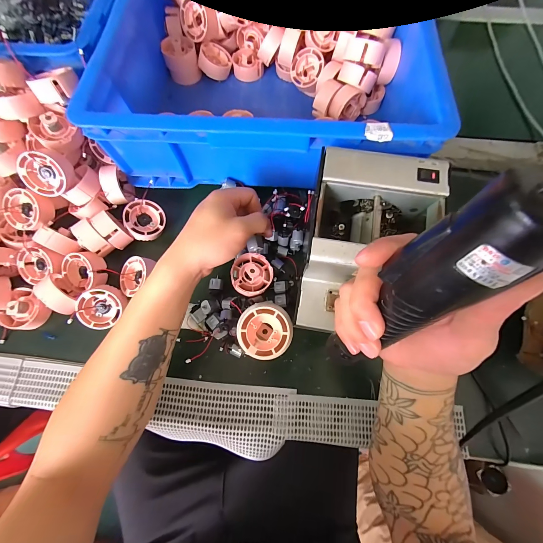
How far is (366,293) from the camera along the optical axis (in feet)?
0.557

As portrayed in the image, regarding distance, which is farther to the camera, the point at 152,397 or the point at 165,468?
the point at 165,468

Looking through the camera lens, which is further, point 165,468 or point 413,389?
point 165,468

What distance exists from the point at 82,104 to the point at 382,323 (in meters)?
0.379

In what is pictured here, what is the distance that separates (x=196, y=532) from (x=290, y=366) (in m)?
0.285

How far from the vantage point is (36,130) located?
0.340m

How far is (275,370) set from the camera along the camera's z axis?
1.162 feet

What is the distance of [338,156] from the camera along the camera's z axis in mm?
262

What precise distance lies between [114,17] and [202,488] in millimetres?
666

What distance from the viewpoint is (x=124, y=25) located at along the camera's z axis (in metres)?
0.352

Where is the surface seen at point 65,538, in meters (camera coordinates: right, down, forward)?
(-0.165, 0.213, 0.209)

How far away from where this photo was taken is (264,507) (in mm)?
387

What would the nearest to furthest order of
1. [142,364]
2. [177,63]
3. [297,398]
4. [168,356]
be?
[142,364], [168,356], [297,398], [177,63]

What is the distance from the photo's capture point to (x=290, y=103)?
46.2 cm

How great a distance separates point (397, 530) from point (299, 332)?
22.8cm

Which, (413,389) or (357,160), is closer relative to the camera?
(413,389)

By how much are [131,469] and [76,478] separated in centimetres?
21.1

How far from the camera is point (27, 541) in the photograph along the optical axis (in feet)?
0.645

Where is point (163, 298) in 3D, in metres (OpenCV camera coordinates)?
(-0.104, 0.027, 0.253)

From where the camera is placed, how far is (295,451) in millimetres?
405

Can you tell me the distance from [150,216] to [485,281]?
395 mm

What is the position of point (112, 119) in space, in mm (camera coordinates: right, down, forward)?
(-198, -189, 327)

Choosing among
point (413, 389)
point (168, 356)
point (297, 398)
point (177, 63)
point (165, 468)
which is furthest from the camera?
point (177, 63)
